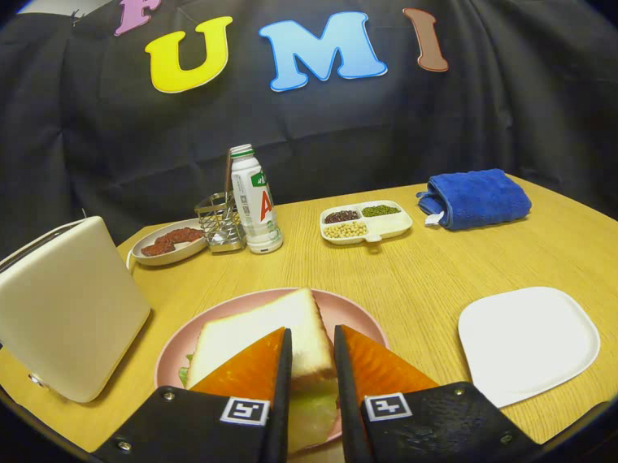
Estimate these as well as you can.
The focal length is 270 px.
The photo places point (280, 40) at a depth of 60 centimeters.
The estimated depth of point (206, 110) from the camera is 68 centimeters.
The photo places point (492, 227) at a depth of 38 centimeters.
The estimated distance from point (206, 110) to point (473, 345) is 85 centimeters.
The estimated depth of point (285, 197) from the camera is 78 centimeters.
